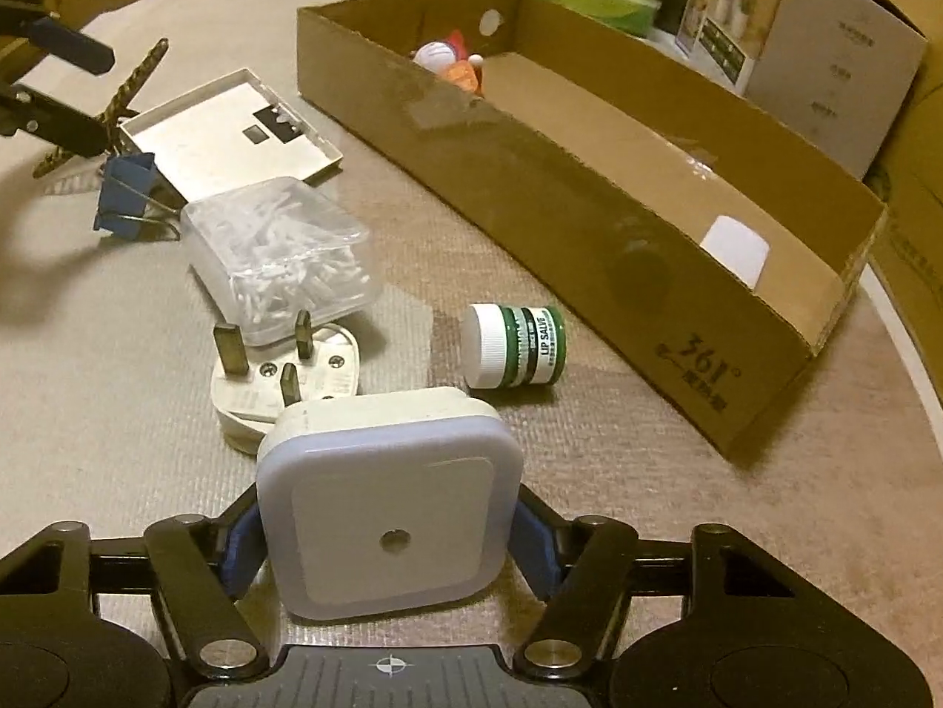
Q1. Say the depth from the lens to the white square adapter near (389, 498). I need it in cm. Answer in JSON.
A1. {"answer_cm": 10.8}

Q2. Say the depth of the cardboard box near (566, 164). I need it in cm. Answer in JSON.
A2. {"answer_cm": 19.3}

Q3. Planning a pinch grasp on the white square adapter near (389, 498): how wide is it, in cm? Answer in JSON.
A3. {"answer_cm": 5.3}

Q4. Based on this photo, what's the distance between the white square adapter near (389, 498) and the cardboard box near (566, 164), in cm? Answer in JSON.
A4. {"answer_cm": 14.8}

